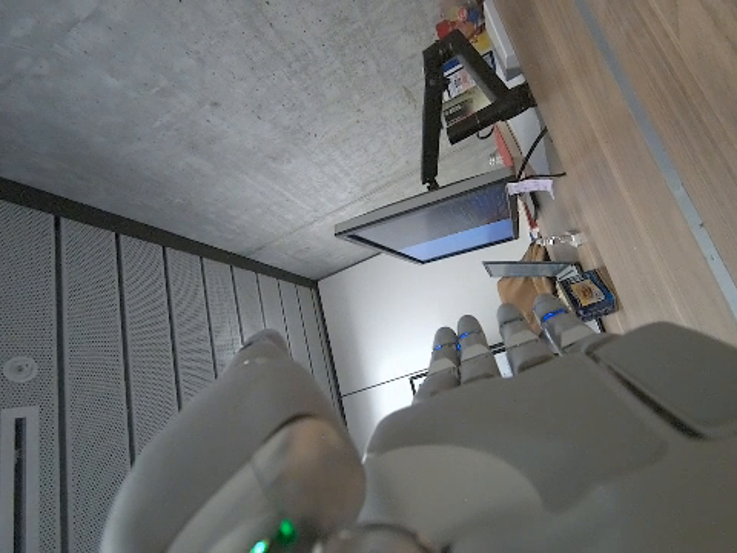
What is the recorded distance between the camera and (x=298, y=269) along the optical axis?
2515 mm

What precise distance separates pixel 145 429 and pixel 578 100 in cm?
161.8

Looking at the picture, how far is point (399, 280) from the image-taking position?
248.6 cm

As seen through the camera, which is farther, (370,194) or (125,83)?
(370,194)

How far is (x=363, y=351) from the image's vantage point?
2496 millimetres

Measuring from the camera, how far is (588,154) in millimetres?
426

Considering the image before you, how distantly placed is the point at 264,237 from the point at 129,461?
113.2cm

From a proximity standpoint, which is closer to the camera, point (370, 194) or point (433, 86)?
point (433, 86)

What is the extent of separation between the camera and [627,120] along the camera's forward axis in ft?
1.00

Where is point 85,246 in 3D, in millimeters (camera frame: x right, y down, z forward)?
(-1064, -100, 1411)

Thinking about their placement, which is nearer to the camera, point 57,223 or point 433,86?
point 433,86

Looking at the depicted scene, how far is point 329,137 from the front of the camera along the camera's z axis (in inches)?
56.55

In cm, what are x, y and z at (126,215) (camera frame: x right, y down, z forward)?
(-102.4, -23.4, 158.1)

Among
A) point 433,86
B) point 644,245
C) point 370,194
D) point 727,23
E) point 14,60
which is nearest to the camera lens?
point 727,23

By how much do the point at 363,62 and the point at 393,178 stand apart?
0.69 m

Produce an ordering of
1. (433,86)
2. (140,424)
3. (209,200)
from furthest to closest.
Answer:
(209,200)
(140,424)
(433,86)

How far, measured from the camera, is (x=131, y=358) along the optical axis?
1.40 m

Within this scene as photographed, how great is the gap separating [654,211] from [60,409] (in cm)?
157.3

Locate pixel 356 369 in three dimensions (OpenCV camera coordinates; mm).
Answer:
(-74, 629, 2485)

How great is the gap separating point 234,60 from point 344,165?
2.058 feet

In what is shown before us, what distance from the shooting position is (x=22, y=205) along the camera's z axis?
128.5 centimetres

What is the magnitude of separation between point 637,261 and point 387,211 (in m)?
0.43

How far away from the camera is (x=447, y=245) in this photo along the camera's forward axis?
1.07m
